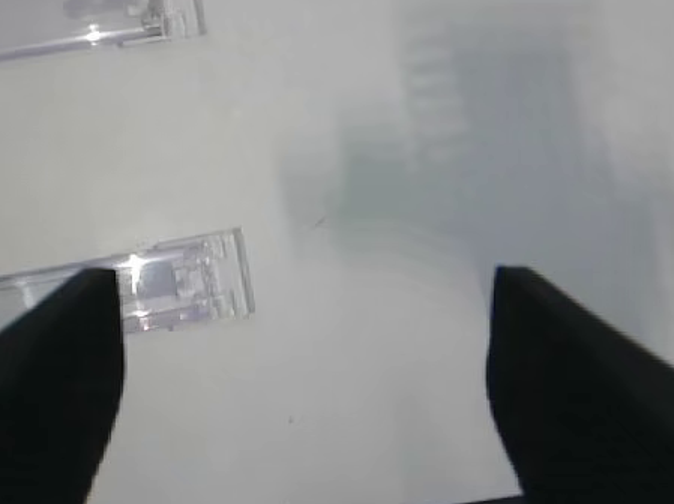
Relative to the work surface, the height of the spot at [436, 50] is 0.0 cm.
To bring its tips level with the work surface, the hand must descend 19.9 cm.
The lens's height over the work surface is 32.1 cm.
